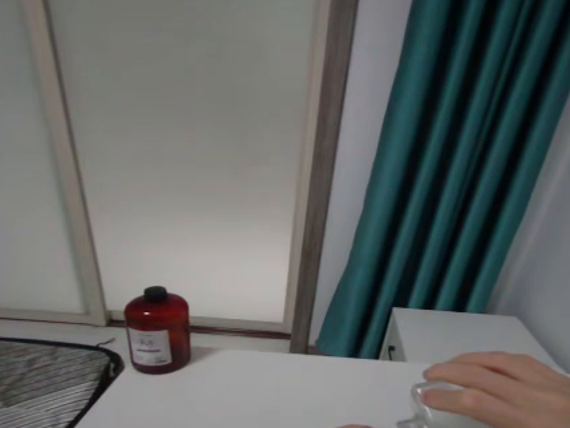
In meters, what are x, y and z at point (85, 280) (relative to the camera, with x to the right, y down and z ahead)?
(-0.810, 0.373, 1.818)

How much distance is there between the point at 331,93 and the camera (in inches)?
46.47

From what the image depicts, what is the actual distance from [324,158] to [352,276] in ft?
1.644

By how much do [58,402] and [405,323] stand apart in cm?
85.5

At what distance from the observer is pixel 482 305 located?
4.186ft

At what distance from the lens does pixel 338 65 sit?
45.54 inches

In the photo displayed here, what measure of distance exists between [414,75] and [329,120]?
0.942ft

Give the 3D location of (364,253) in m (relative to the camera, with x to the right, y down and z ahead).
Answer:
(0.250, 0.162, 1.263)

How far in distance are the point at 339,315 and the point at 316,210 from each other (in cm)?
50.6

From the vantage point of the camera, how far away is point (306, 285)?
1508 millimetres

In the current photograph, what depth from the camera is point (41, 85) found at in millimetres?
1423

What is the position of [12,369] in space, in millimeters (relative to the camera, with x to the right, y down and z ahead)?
(-514, 397, 834)

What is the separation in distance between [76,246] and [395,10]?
150.9 centimetres

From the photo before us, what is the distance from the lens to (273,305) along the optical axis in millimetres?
1711

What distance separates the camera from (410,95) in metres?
1.025

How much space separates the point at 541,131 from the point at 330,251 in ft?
2.504

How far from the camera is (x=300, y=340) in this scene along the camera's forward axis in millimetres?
1615

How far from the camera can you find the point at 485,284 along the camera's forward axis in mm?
1242
